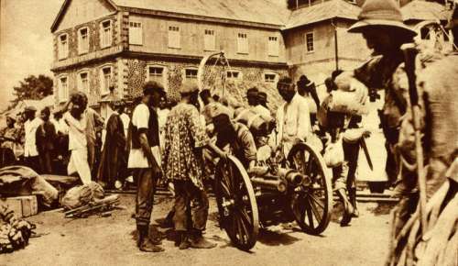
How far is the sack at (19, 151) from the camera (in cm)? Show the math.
Edges: (17, 143), (17, 158)
Real size ≈ 33.3 cm
Size in pixels = 158 - 143 = 15 px
Focal length ≈ 460 px
Depth = focal length × real size / size in pixels = 460 × 33.3 / 15 = 1021.2 cm
